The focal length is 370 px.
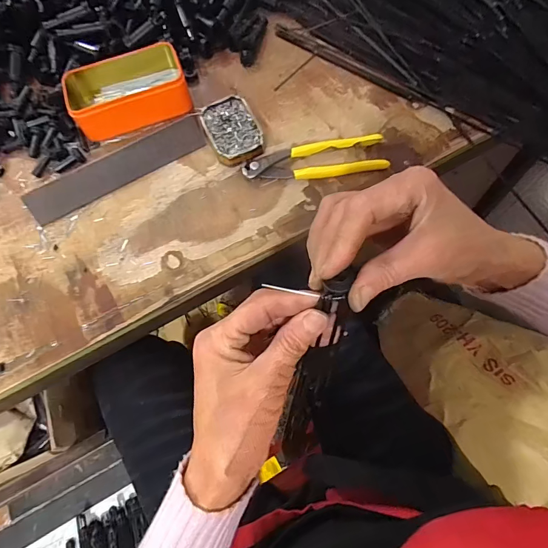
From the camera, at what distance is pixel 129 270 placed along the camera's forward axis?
1.351 feet

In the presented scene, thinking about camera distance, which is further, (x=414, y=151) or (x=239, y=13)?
(x=239, y=13)

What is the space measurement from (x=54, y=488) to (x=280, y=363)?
1087 millimetres

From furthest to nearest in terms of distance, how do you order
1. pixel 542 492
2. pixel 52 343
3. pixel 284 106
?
1. pixel 542 492
2. pixel 284 106
3. pixel 52 343

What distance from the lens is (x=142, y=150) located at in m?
0.46

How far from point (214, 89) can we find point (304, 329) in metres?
0.40

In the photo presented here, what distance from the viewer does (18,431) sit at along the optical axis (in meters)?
0.83

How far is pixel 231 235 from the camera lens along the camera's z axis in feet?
1.38

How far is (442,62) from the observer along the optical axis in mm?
456

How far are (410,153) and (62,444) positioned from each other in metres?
0.94

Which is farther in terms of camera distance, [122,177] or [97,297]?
[122,177]

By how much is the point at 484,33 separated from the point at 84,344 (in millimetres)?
567

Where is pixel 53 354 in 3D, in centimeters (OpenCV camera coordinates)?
(-22.4, 8.2, 38.0)

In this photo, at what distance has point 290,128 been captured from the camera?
1.525ft

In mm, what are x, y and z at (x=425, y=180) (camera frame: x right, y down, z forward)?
(90, -55, 221)

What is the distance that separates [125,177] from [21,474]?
0.80 metres

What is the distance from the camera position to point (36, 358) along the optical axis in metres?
0.38

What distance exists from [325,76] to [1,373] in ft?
1.67

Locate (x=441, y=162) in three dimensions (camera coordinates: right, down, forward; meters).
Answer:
(0.198, -0.132, 0.441)

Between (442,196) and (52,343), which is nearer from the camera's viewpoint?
(442,196)

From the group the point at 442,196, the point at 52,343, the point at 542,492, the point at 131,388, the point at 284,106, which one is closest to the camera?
the point at 442,196

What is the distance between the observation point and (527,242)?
25.7 centimetres

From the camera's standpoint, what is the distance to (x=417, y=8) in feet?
1.52
